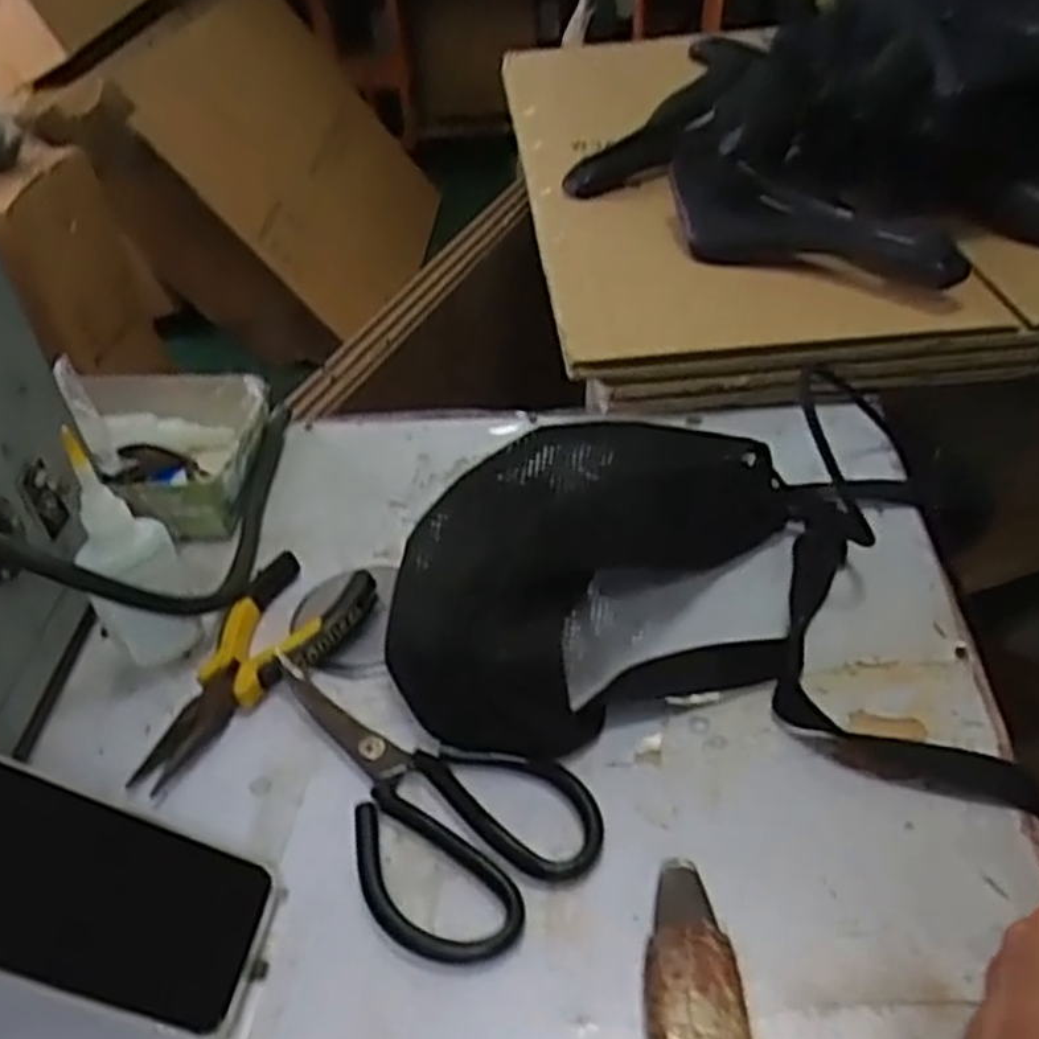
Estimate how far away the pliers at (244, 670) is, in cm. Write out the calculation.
Edges: (125, 784), (372, 576)
True size across the line of sight ≈ 16.6 cm
Size in pixels = √((372 − 125)² + (784 − 576)²) = 323 px
Focal length ≈ 970 px
Distance from the camera = focal length × true size ÷ size in pixels = 970 × 16.6 ÷ 323 = 49.9 cm
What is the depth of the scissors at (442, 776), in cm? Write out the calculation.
Edges: (287, 684), (598, 807)
True size across the line of sight ≈ 15.5 cm
Size in pixels = √((598 − 287)² + (807 − 684)²) = 334 px
Distance from the camera = focal length × true size ÷ size in pixels = 970 × 15.5 ÷ 334 = 45.0 cm
